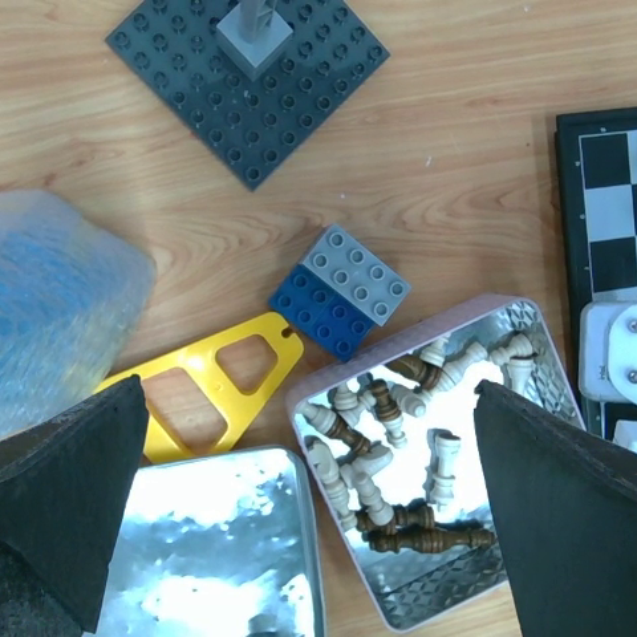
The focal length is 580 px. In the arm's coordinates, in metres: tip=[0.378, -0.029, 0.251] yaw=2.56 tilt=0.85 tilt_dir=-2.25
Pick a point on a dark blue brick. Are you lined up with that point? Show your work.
Dark blue brick: at (323, 308)
Spot straight below the gripper: (270, 335)
Error right in the picture ~ 0.033 m
Error up in the picture ~ 0.018 m
Picture right, in the arm's axes = (cos(yaw), sin(yaw)) = (cos(2.56), sin(2.56)) = (-0.836, 0.549)
Picture up, in the arm's axes = (-sin(yaw), cos(yaw)) = (-0.549, -0.836)
Move = error right * picture right + error up * picture up = 0.033 * (-0.836, 0.549) + 0.018 * (-0.549, -0.836) = (-0.037, 0.003) m
Target = tip + move = (0.378, -0.029) + (-0.037, 0.003) = (0.341, -0.026) m
Distance to move = sqrt((-0.037)**2 + 0.003**2) = 0.037 m
Lined up (within 0.02 m)? 0.037 >= 0.02, so no
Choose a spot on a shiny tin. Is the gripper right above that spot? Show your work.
Shiny tin: at (431, 591)
Spot straight below the gripper: (270, 335)
Error right in the picture ~ 0.115 m
Error up in the picture ~ -0.177 m
Picture right, in the arm's axes = (cos(yaw), sin(yaw)) = (cos(2.56), sin(2.56)) = (-0.836, 0.549)
Picture up, in the arm's axes = (-sin(yaw), cos(yaw)) = (-0.549, -0.836)
Move = error right * picture right + error up * picture up = 0.115 * (-0.836, 0.549) + (-0.177) * (-0.549, -0.836) = (0.001, 0.211) m
Target = tip + move = (0.378, -0.029) + (0.001, 0.211) = (0.379, 0.182) m
Distance to move = sqrt(0.001**2 + 0.211**2) = 0.211 m
Lined up (within 0.02 m)? 0.211 >= 0.02, so no
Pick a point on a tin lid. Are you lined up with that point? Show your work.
Tin lid: at (207, 544)
Spot straight below the gripper: (270, 335)
Error right in the picture ~ -0.039 m
Error up in the picture ~ -0.141 m
Picture right, in the arm's axes = (cos(yaw), sin(yaw)) = (cos(2.56), sin(2.56)) = (-0.836, 0.549)
Picture up, in the arm's axes = (-sin(yaw), cos(yaw)) = (-0.549, -0.836)
Move = error right * picture right + error up * picture up = -0.039 * (-0.836, 0.549) + (-0.141) * (-0.549, -0.836) = (0.110, 0.096) m
Target = tip + move = (0.378, -0.029) + (0.110, 0.096) = (0.488, 0.067) m
Distance to move = sqrt(0.110**2 + 0.096**2) = 0.146 m
Lined up (within 0.02 m)? 0.146 >= 0.02, so no
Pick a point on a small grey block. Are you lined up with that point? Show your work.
Small grey block: at (256, 28)
Spot straight below the gripper: (270, 335)
Error right in the picture ~ -0.011 m
Error up in the picture ~ 0.177 m
Picture right, in the arm's axes = (cos(yaw), sin(yaw)) = (cos(2.56), sin(2.56)) = (-0.836, 0.549)
Picture up, in the arm's axes = (-sin(yaw), cos(yaw)) = (-0.549, -0.836)
Move = error right * picture right + error up * picture up = -0.011 * (-0.836, 0.549) + 0.177 * (-0.549, -0.836) = (-0.088, -0.154) m
Target = tip + move = (0.378, -0.029) + (-0.088, -0.154) = (0.290, -0.183) m
Distance to move = sqrt((-0.088)**2 + (-0.154)**2) = 0.177 m
Lined up (within 0.02 m)? 0.177 >= 0.02, so no
